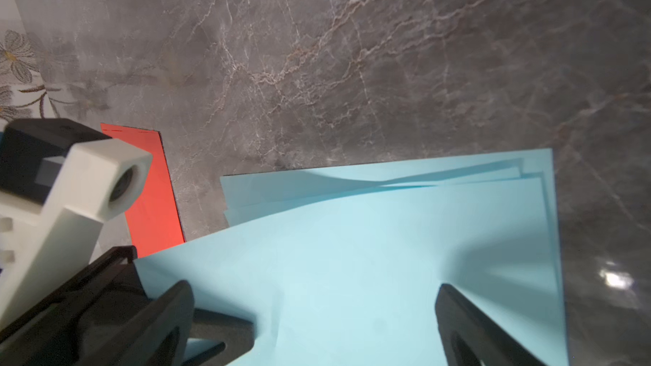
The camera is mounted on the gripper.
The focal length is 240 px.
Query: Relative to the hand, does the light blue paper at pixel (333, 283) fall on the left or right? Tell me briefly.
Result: Measured against the claw, the light blue paper at pixel (333, 283) lies right.
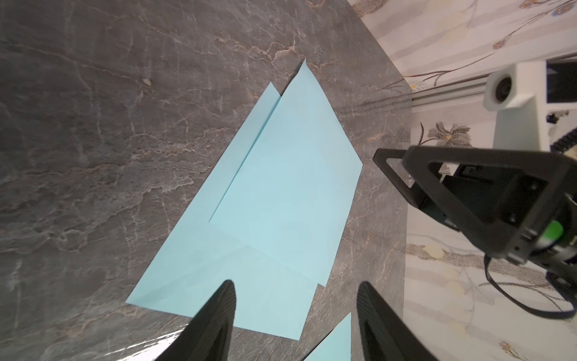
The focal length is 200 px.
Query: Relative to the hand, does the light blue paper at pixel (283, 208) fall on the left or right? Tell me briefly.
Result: Measured against the claw, the light blue paper at pixel (283, 208) lies left.
